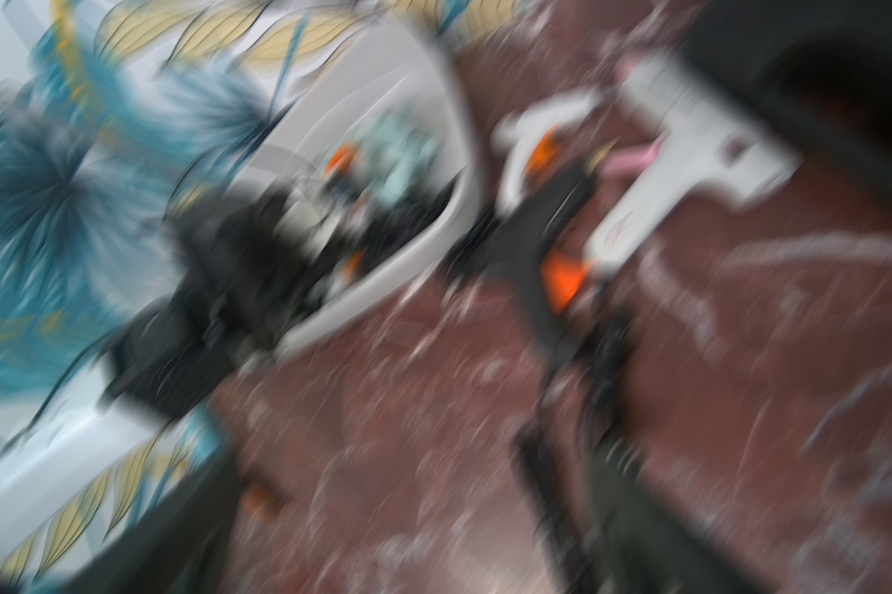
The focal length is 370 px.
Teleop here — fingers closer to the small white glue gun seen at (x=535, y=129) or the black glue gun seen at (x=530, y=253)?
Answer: the black glue gun
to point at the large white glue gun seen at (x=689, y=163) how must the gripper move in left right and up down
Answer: right 8.6 in, up 0.8 in
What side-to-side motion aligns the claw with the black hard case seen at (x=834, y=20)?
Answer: right 10.5 in
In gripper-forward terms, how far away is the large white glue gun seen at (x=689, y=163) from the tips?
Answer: 9.1 in
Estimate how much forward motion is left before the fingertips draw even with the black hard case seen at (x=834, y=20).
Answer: 8.3 in
